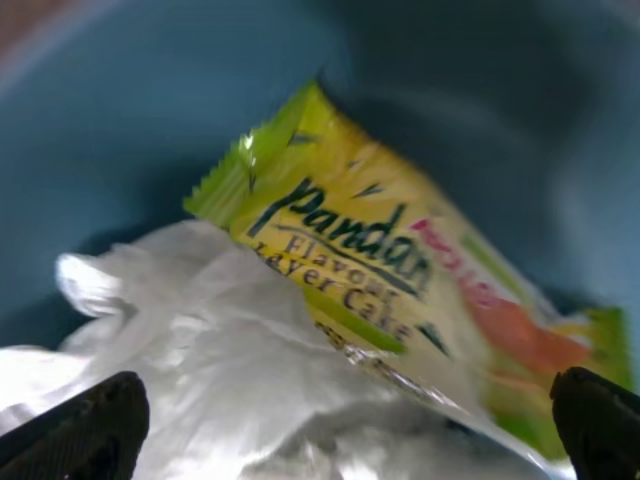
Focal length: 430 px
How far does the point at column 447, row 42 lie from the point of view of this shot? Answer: 11.3 cm
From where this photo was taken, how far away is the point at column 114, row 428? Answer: 8.7 cm
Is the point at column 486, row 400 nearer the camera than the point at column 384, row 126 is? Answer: yes
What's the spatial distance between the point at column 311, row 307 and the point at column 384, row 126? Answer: 6.0 cm
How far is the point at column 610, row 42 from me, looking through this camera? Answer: 10.3 cm
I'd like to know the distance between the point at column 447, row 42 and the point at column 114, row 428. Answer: 11.9 cm
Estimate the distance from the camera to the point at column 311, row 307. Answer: 10.3 cm
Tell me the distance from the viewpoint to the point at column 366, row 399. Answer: 10.5 cm
